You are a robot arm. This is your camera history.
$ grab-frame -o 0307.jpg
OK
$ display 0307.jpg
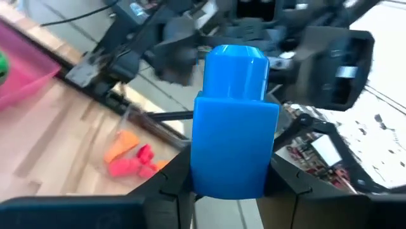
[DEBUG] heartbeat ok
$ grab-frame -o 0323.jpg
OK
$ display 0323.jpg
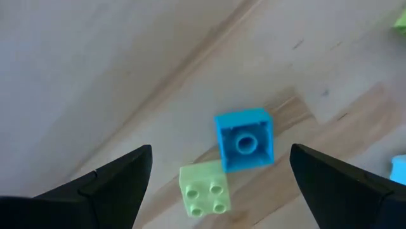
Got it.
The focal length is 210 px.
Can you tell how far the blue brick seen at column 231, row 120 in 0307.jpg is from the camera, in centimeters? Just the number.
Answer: 7.2
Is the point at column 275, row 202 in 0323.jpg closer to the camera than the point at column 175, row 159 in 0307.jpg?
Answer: no
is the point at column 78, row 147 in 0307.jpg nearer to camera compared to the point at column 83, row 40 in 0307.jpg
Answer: yes
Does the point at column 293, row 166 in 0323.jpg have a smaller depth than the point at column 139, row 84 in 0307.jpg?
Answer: yes
